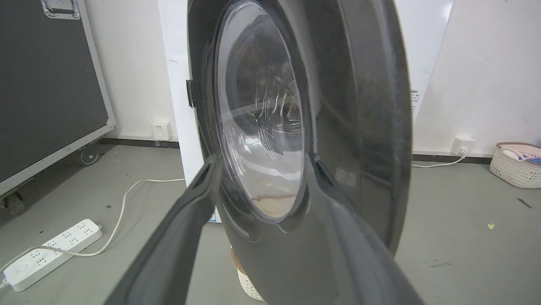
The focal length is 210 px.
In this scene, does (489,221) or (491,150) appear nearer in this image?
(489,221)

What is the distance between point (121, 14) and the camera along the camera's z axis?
0.926 m

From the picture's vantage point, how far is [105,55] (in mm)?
1015

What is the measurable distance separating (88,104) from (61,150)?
244mm

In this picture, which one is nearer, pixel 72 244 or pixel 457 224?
pixel 72 244

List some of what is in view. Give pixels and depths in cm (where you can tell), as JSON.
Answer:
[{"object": "door", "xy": [351, 106]}, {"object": "black wheeled case", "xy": [47, 93], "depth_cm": 77.9}]

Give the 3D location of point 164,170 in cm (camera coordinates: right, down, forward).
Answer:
(-51.9, 11.6, 103.7)

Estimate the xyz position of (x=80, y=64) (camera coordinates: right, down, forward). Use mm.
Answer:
(-852, -376, 907)

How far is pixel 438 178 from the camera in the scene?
101.1 cm

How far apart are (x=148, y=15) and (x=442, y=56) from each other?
135.2 centimetres

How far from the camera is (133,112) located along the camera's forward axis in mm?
1152

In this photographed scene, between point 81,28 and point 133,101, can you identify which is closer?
point 81,28

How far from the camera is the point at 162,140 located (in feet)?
3.942

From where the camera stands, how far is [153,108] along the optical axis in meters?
1.133

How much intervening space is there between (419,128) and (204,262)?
46.06 inches

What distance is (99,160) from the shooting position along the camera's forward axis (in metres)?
1.106

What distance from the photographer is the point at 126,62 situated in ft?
3.368

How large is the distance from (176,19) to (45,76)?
75.1cm
